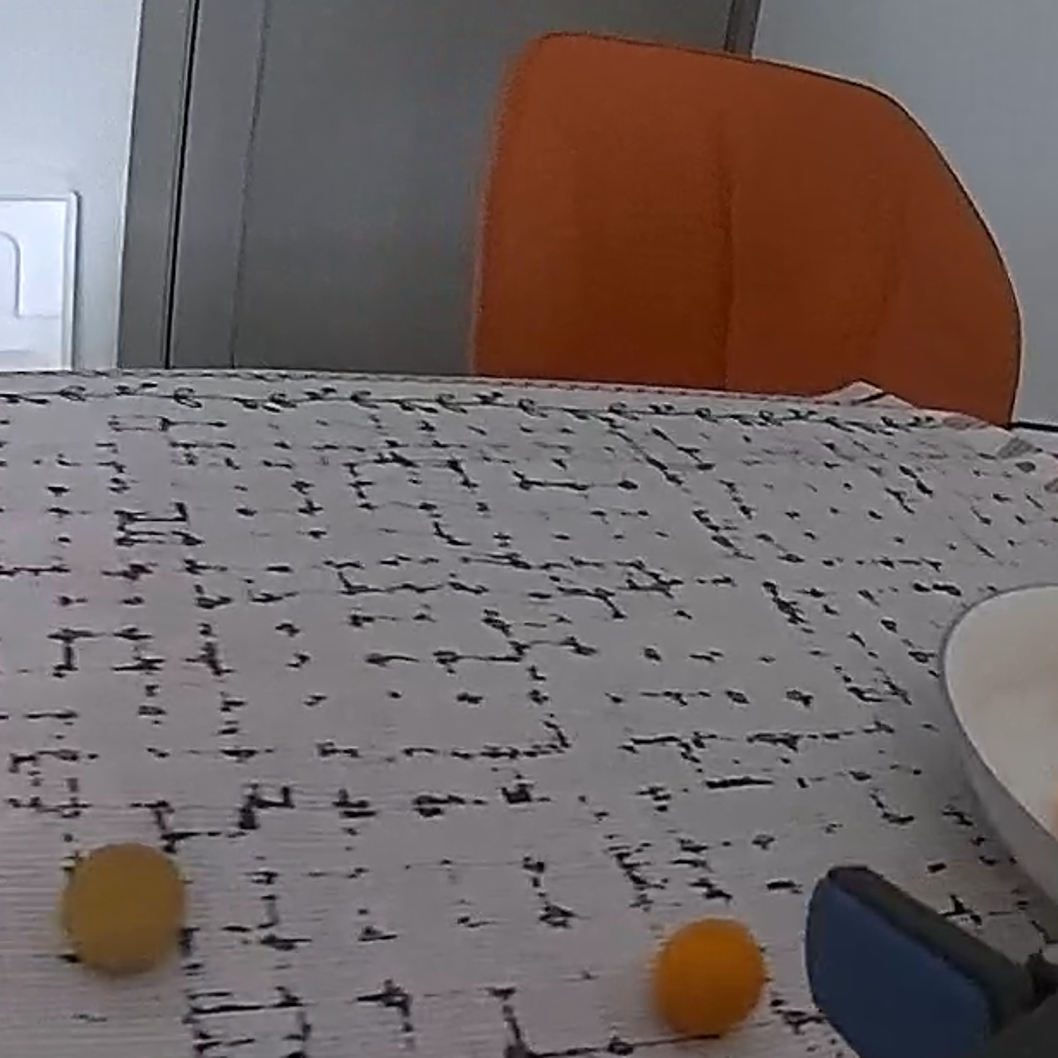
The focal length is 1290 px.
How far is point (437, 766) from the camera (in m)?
0.332
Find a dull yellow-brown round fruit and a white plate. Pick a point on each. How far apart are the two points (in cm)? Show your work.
Dull yellow-brown round fruit: pixel (121, 904), depth ≈ 25.3 cm
White plate: pixel (1029, 656), depth ≈ 37.5 cm
Offset across the image ≈ 26.1 cm
Depth offset = 37.5 − 25.3 = 12.2 cm
Straight-line distance = √(offset across the image² + depth offset²) = √(26.1² + 12.2²) = 28.8 cm
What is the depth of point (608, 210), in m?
0.812
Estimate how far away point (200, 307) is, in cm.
175.0
